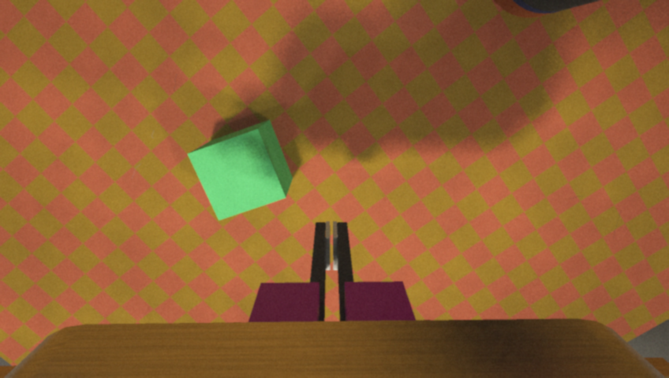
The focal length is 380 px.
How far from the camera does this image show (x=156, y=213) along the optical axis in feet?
0.719

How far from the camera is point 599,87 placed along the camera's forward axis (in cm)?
20.0

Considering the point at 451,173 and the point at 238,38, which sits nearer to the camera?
the point at 238,38

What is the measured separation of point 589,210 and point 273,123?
187 mm

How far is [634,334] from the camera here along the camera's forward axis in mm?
246

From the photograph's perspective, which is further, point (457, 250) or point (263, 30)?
point (457, 250)

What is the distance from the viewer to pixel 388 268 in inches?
9.09

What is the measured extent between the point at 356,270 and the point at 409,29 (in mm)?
137

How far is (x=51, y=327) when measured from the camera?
0.241 m

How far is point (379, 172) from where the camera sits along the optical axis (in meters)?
0.213

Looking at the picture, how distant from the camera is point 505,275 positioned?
0.233 meters

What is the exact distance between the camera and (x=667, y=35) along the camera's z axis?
0.193m

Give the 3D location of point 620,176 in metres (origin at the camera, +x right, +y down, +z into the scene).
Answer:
(0.161, -0.007, 0.215)

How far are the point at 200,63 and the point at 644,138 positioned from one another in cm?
24.1

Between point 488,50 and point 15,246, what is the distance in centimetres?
28.8

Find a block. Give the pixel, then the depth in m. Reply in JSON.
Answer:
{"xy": [242, 170], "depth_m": 0.177}

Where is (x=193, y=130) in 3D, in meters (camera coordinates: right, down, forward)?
(-0.076, -0.032, 0.205)
